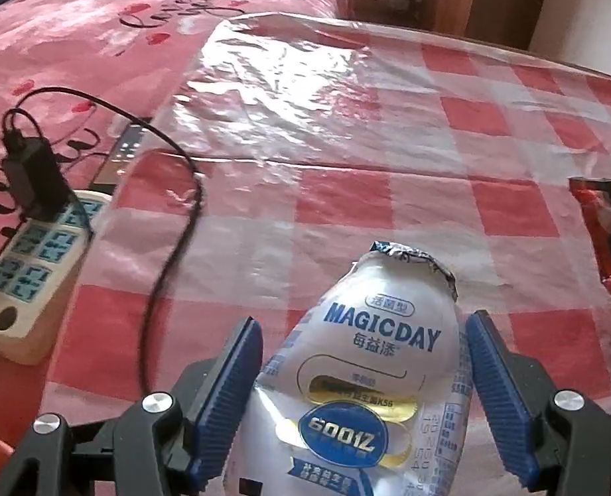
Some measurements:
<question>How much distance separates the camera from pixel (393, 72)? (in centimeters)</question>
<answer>35.3 centimeters</answer>
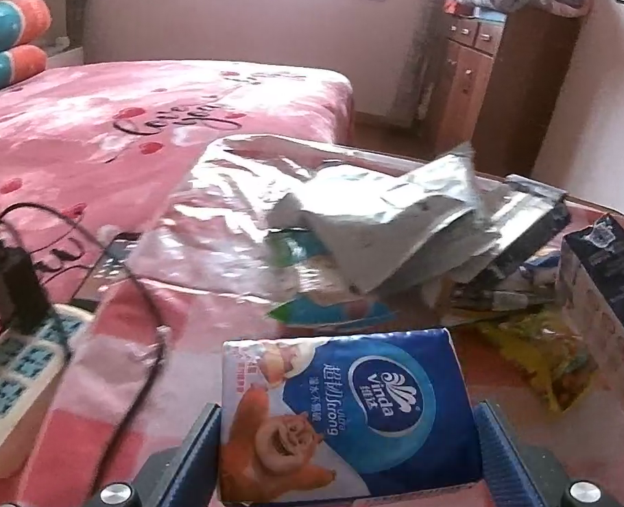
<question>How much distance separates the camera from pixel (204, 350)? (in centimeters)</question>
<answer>22.9 centimeters</answer>
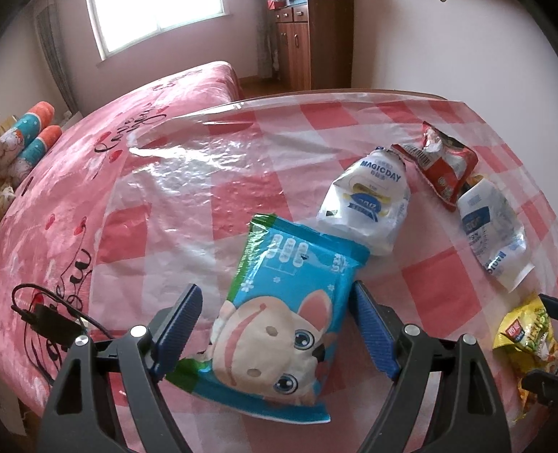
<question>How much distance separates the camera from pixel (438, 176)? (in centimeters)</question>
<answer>14.7 centimeters</answer>
